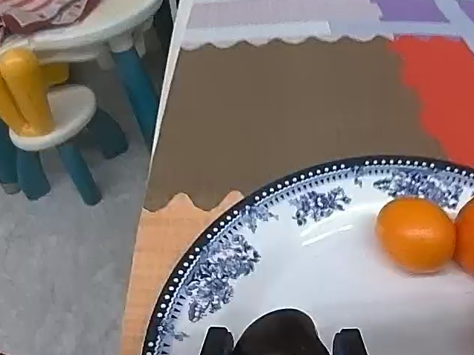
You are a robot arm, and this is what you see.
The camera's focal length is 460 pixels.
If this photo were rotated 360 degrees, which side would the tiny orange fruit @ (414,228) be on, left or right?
right
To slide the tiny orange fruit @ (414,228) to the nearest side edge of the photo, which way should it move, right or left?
right
